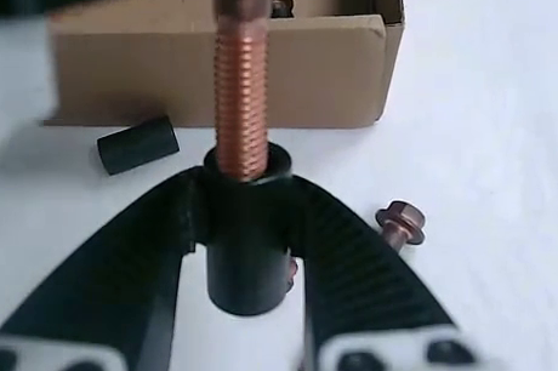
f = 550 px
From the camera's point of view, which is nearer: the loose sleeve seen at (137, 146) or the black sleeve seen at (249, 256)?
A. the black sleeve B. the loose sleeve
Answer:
A
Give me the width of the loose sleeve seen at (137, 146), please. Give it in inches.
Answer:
0.7 inches
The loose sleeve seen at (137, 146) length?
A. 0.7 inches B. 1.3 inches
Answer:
B
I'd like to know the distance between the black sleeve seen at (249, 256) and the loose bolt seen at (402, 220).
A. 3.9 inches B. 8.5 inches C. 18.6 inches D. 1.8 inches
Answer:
A
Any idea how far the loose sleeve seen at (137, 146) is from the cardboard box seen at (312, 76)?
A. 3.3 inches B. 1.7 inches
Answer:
A
